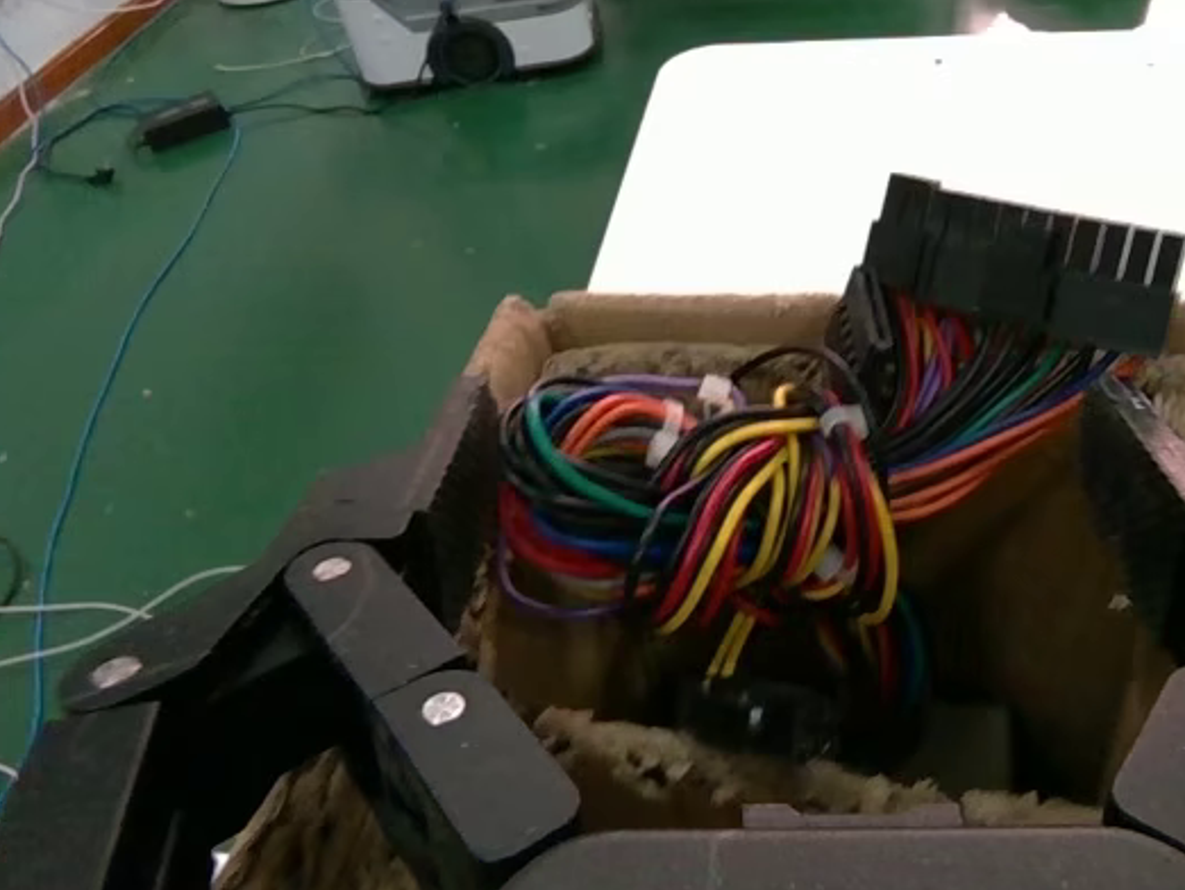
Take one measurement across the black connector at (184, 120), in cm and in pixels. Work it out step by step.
Real size ~ 21.7 cm
Edges: (137, 137), (225, 107)
Apparent size = sqrt((225 - 137)**2 + (137 - 107)**2) = 93 px
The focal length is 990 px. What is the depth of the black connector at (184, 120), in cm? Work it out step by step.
Depth = focal length * real size / apparent size = 990 * 21.7 / 93 = 231.0 cm
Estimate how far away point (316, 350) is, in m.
1.810
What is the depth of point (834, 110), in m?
0.769
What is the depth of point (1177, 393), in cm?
17.5
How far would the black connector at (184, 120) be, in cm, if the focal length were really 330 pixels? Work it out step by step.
Depth = focal length * real size / apparent size = 330 * 21.7 / 93 = 77.0 cm
